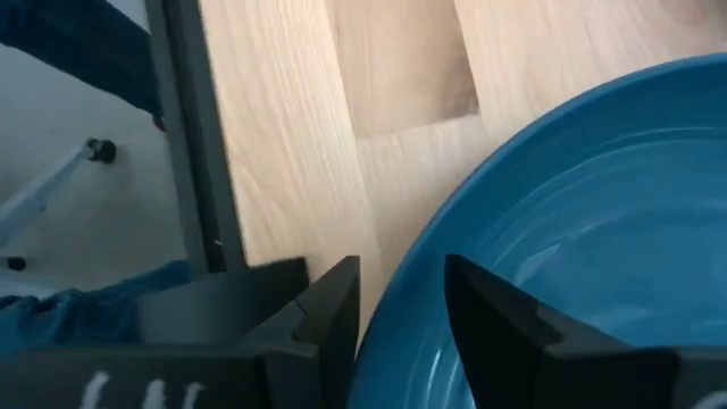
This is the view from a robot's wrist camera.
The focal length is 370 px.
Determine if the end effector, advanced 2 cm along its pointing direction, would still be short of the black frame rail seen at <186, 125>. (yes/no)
yes

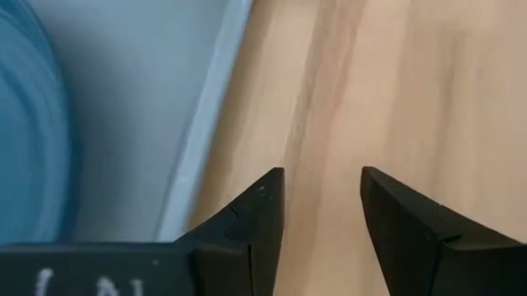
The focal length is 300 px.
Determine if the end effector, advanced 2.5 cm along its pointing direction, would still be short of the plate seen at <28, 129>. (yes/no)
yes

